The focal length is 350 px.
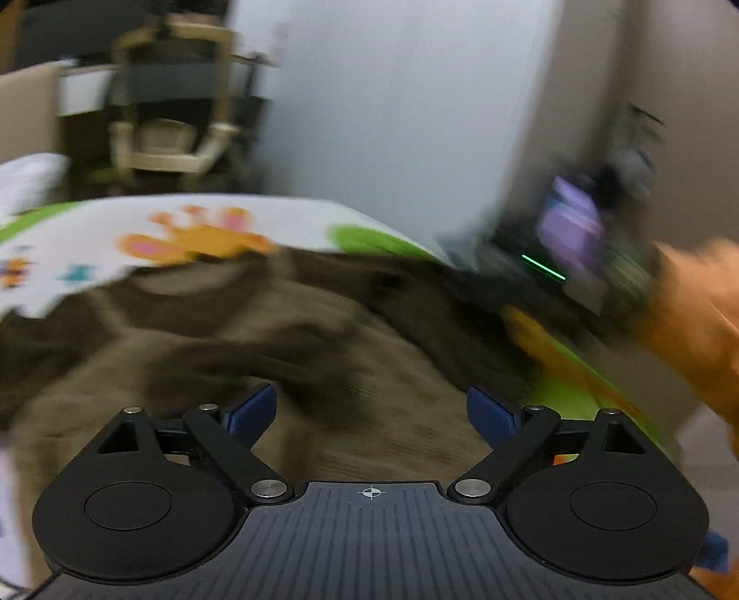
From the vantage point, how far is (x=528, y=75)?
0.567 metres

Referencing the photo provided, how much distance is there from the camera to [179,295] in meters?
0.254

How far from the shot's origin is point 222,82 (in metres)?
0.997

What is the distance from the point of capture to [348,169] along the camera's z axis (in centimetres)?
114.3

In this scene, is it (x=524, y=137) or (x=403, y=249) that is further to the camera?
(x=524, y=137)

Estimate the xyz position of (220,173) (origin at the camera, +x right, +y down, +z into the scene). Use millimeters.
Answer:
(-516, -462, 1040)

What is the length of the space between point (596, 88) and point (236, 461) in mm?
1014

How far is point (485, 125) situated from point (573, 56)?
0.956 ft

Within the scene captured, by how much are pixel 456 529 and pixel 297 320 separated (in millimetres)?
256

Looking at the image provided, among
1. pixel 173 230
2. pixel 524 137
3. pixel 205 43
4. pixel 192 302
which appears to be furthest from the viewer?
pixel 205 43

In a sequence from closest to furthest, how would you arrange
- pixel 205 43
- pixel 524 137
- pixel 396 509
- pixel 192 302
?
pixel 396 509 → pixel 192 302 → pixel 524 137 → pixel 205 43

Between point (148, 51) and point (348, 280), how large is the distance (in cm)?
115.8

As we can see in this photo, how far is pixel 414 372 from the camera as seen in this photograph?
0.944 ft

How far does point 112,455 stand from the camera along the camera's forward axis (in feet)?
0.194

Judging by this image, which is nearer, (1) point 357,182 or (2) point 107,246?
(2) point 107,246

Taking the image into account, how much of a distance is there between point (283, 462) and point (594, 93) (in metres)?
1.000

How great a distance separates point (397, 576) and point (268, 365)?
0.705 ft

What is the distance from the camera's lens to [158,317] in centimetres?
22.8

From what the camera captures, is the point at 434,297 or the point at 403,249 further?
the point at 403,249

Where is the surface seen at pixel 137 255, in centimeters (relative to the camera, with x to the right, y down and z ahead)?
(-26.8, -6.2, 33.0)

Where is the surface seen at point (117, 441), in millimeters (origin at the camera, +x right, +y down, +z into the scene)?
(-71, 37, 72)

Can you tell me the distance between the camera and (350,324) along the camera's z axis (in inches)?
12.48

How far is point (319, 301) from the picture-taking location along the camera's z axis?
1.062 ft
